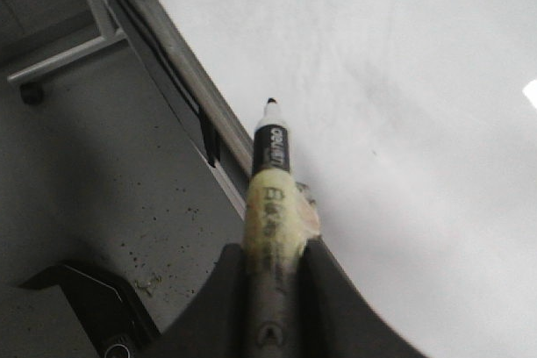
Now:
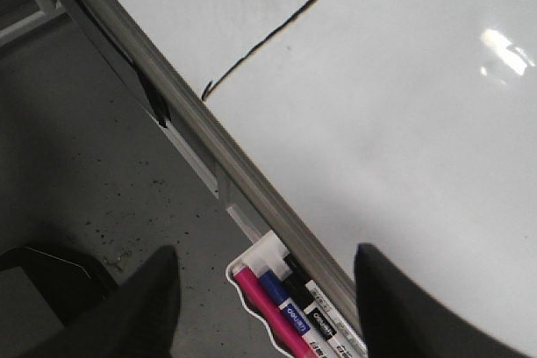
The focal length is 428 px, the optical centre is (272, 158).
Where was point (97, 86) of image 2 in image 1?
[145, 112]
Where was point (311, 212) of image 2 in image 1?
[380, 303]
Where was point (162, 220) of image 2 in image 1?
[193, 248]
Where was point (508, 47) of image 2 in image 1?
out of view
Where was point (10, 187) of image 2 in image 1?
[54, 202]
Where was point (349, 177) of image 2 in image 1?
[423, 279]
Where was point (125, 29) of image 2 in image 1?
[216, 108]
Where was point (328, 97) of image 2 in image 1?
[410, 204]
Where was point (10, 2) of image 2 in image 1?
[72, 26]
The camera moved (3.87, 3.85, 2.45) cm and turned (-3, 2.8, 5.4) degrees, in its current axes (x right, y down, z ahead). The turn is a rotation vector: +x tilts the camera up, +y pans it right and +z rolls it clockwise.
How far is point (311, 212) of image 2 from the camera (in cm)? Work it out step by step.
Same point in image 1: (380, 303)
Lens distortion: small
With the camera's turn undone = (380, 303) rotated by (3, -2.8, -5.4) degrees = (368, 267)
Parallax in x = 368 - 311 = 57 px
Pixels from centre = 368 - 272 = 96 px
Depth = (focal length × move right - pixels from centre × move ahead) / parallax = (428 × 3.87 - 96 × 2.45) / 57 = (1656.36 - 235.2) / 57 = 1421.16 / 57 = 24.9 cm
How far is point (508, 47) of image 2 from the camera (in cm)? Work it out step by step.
Same point in image 1: out of view, so can't triangulate
Depth ≈ 17.8 cm
